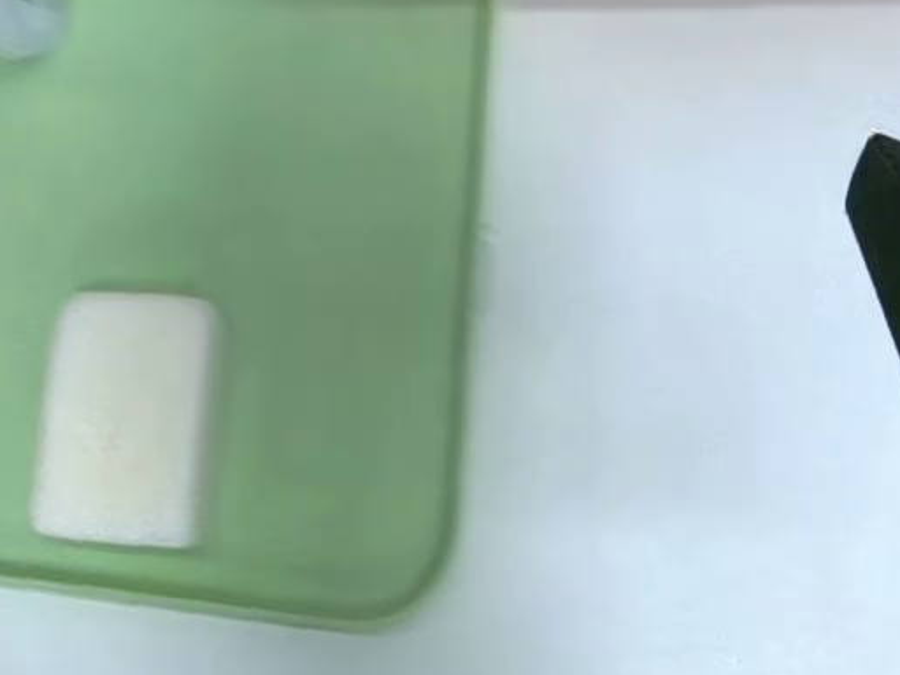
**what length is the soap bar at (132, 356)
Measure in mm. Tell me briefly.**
85mm or so.

